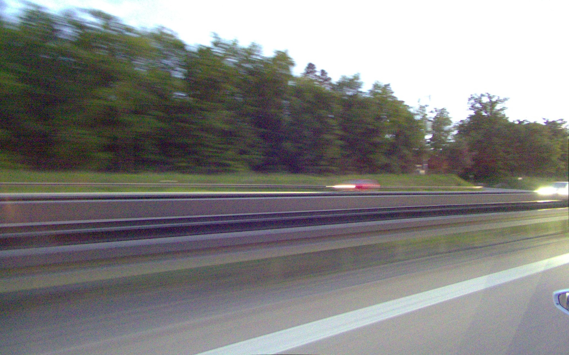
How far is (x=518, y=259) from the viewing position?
5.54m

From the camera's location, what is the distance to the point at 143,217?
3.22 metres

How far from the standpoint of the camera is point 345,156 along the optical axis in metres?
49.5

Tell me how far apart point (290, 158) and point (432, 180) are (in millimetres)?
25445

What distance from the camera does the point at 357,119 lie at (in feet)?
156

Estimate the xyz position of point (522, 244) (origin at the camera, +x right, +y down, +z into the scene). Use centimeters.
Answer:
(561, 150, 695)

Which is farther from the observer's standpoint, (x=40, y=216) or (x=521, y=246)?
(x=521, y=246)

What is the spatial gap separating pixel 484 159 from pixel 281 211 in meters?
84.4

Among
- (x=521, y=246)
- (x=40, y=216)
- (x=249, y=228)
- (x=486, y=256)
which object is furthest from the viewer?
(x=521, y=246)

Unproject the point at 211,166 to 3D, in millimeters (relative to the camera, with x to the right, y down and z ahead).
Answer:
(-10242, -1722, 39513)

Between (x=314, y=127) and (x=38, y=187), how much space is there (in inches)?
1286

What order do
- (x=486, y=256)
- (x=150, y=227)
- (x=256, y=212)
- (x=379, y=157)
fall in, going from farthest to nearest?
(x=379, y=157)
(x=486, y=256)
(x=150, y=227)
(x=256, y=212)

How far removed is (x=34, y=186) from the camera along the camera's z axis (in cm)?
2304

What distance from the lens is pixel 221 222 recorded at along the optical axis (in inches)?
200

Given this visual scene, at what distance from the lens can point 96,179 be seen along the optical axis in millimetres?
26891

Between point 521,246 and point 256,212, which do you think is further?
point 521,246

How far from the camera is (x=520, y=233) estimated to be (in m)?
7.89

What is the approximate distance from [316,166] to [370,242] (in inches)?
1675

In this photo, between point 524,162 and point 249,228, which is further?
point 524,162

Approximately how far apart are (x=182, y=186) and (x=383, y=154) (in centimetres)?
3389

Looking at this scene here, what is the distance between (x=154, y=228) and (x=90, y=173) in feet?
94.5

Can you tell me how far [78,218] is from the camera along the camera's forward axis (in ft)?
9.37

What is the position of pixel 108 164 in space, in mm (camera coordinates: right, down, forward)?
(-21786, -1732, 35617)
